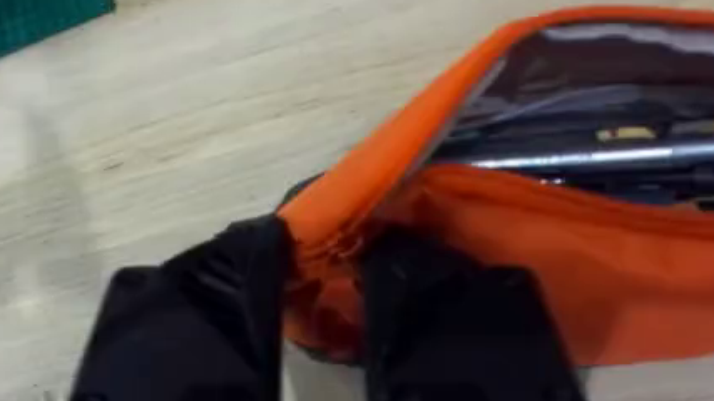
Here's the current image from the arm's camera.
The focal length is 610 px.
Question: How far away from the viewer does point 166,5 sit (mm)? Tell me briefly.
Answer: Looks like 307 mm.

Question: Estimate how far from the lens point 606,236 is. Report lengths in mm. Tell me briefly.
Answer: Estimated at 223 mm.

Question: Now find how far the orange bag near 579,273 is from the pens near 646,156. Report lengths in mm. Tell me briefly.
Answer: approx 48 mm

